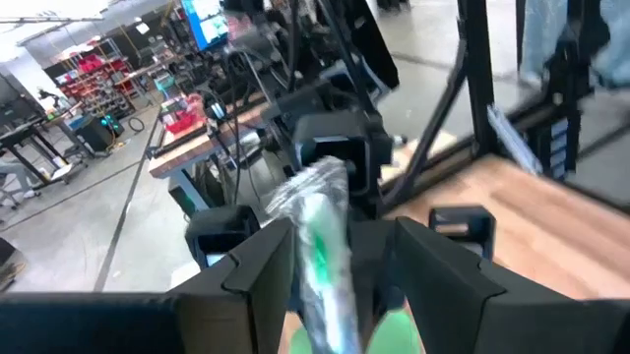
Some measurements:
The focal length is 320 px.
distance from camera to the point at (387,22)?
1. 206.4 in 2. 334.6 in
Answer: 1
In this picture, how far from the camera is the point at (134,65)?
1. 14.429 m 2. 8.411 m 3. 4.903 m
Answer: 3
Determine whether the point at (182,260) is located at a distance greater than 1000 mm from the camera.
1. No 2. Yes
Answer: 2
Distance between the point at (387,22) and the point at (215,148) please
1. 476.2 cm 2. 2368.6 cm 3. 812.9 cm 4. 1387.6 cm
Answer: 1
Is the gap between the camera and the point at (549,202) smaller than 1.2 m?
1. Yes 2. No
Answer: 1
